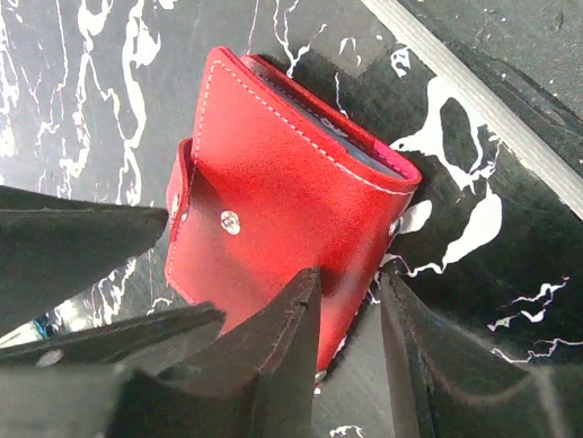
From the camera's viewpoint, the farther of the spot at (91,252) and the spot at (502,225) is the spot at (91,252).
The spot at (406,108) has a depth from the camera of 12.7 cm.
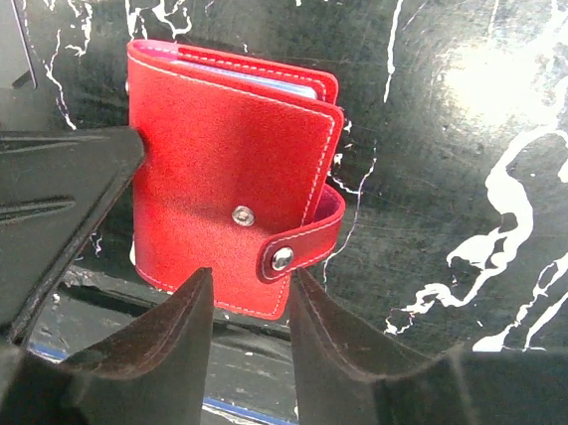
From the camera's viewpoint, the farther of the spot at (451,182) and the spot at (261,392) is the spot at (261,392).
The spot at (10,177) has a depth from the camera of 12.7 cm.
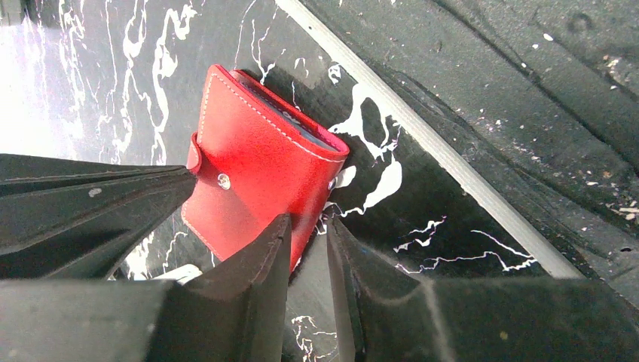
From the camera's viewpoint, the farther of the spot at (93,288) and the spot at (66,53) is the spot at (66,53).
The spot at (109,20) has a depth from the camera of 23.2 cm.
